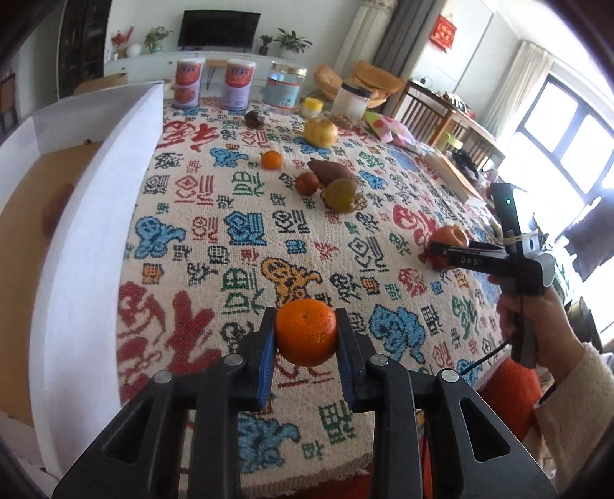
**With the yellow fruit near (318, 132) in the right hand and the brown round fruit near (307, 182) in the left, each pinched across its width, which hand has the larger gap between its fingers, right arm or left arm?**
Right arm

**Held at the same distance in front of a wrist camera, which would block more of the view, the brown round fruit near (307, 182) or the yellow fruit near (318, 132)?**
The yellow fruit

